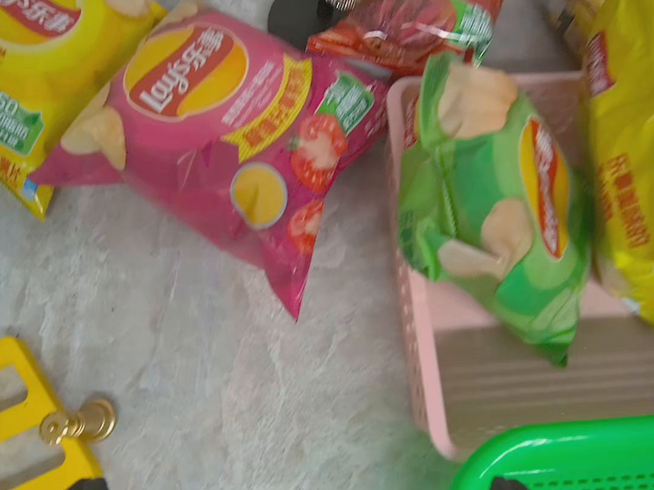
After a left-right mirror of this image, would the gold knob sit in the left or right half?
right

If you push the gold knob sideways from its right side, as seen from the camera, does it move away from the gripper or toward the gripper?
away from the gripper

